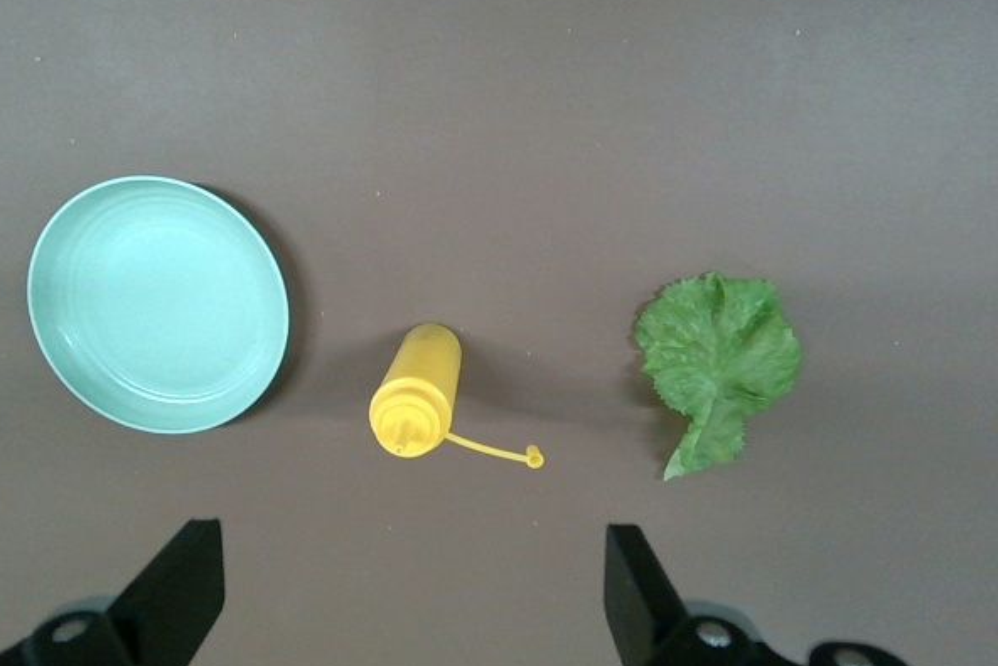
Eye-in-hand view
Operator: Estimate the gripper-frame move that brings the fingertips to the mint-green plate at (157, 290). In mm, please.
Robot: 222 to the left; 28 up; 346 forward
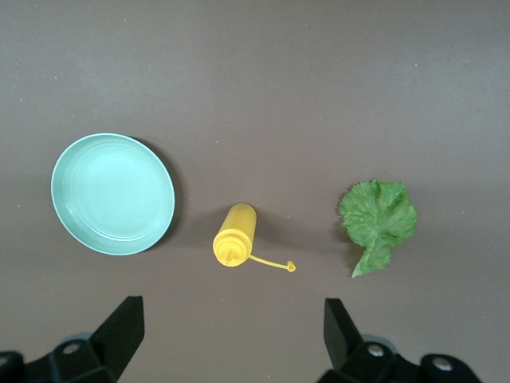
Operator: Estimate the gripper-frame move that brings the fingertips to the mint-green plate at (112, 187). In mm, please.
Robot: 222 to the left; 28 up; 346 forward
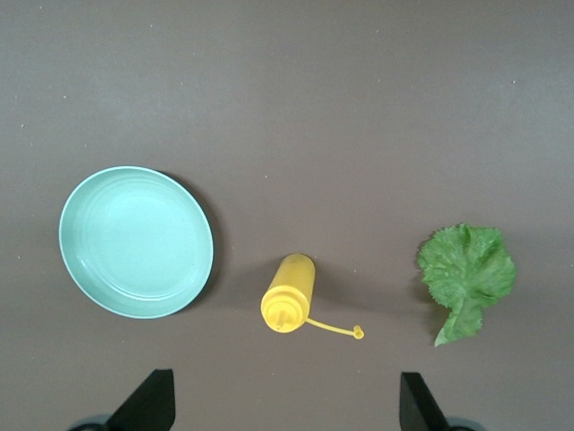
Operator: Estimate the gripper-frame move that brings the fingertips to the mint-green plate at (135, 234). In mm, please.
Robot: 222 to the left; 28 up; 346 forward
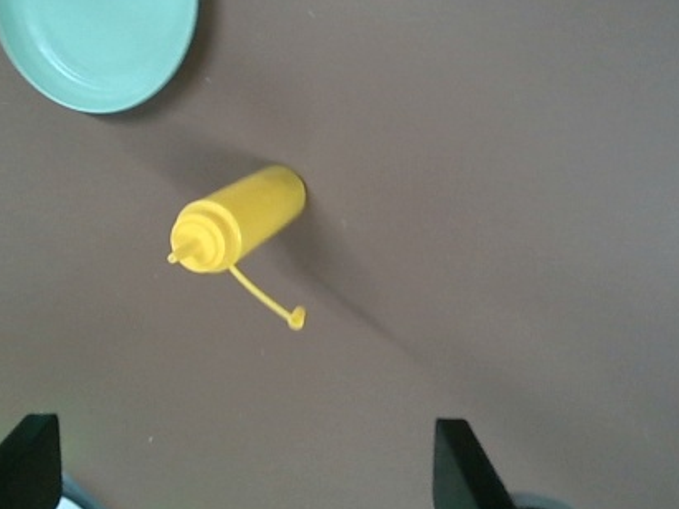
Operator: Estimate the gripper-frame move that brings the fingertips to the yellow squeeze bottle. In mm, please.
Robot: 29 to the left; 16 up; 241 forward
